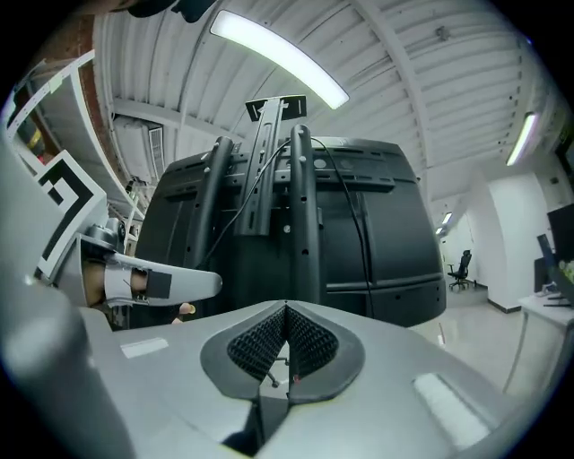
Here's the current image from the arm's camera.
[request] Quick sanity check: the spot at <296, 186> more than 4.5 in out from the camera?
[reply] Yes.
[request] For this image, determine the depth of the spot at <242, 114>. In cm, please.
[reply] Close to 130.4 cm.
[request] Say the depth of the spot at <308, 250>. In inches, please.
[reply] About 7.9 in from the camera.
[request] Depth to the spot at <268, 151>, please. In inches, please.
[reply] Around 12.9 in.
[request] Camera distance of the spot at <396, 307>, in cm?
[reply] The spot at <396, 307> sits about 23.7 cm away.
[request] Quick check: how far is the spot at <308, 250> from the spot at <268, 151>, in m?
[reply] That's roughly 0.283 m.
